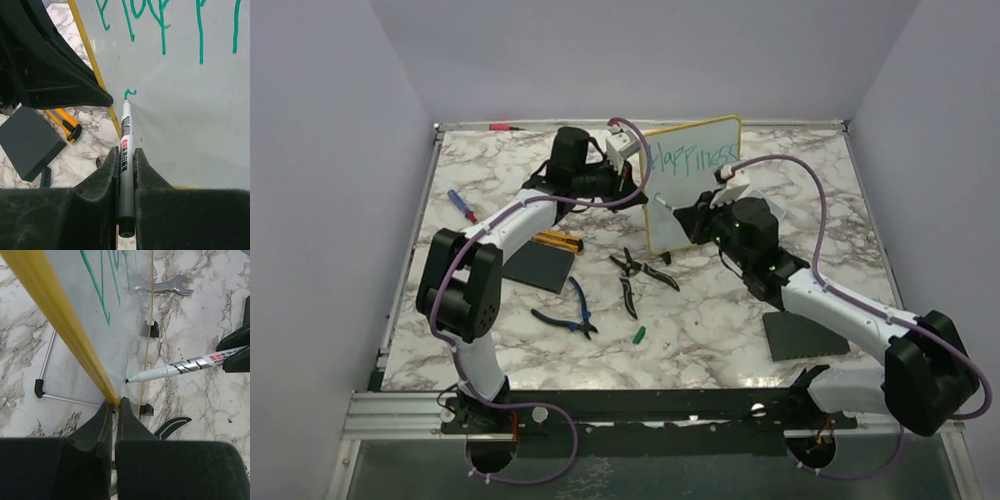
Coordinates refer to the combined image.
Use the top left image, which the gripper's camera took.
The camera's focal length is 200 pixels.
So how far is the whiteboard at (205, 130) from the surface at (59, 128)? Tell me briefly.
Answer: 12.7 inches
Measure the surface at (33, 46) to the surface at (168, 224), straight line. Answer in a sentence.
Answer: The distance is about 6.6 inches.
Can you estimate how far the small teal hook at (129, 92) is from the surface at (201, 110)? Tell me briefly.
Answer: 2.7 inches
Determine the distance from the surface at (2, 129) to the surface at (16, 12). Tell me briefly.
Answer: approx 14.8 inches
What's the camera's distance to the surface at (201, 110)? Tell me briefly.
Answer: Depth: 7.1 inches.
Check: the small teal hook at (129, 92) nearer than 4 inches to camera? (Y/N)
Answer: N
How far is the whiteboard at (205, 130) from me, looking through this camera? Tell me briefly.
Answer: Estimated at 7.7 inches.
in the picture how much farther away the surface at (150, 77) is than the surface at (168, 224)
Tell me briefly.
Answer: by 5.6 inches
